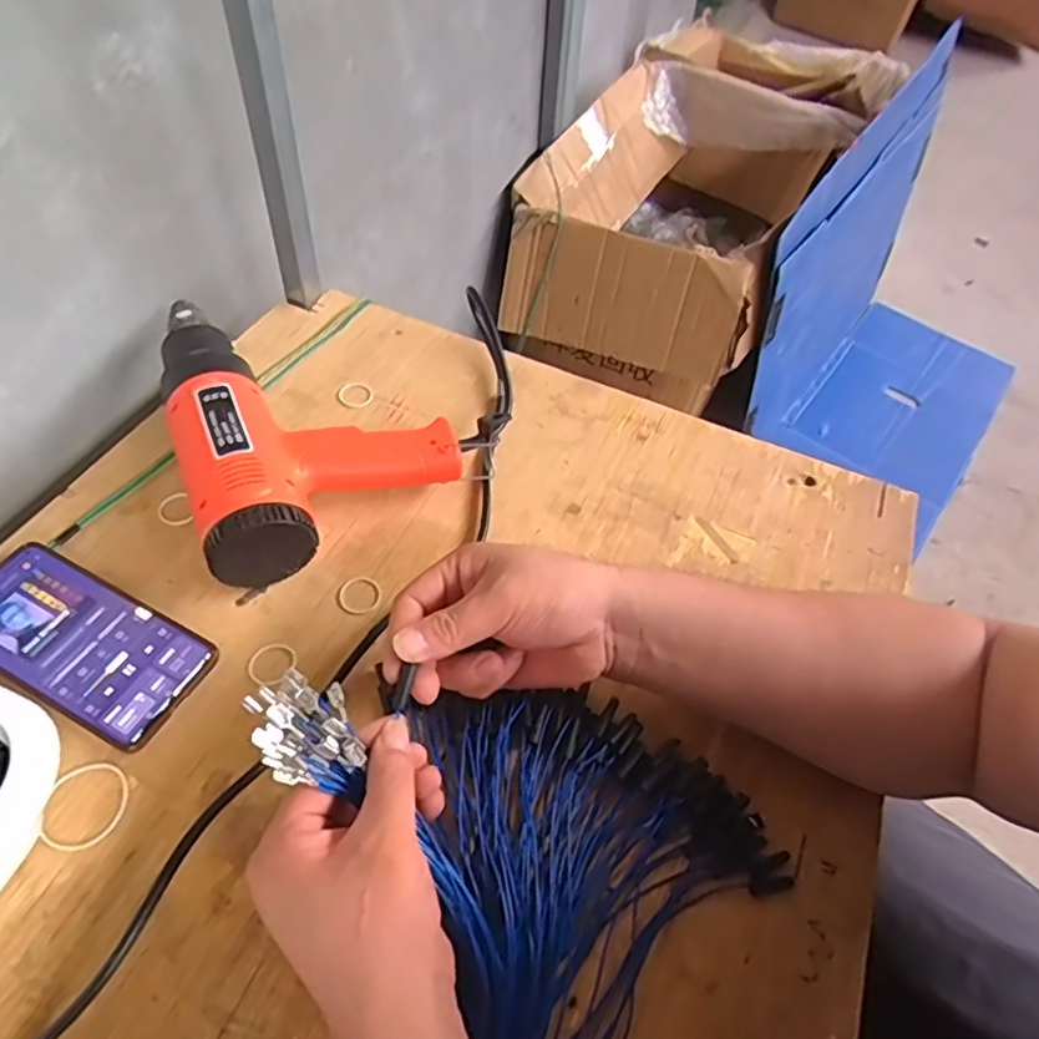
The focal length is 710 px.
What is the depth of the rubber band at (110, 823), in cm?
39.2
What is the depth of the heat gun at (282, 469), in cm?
54.6
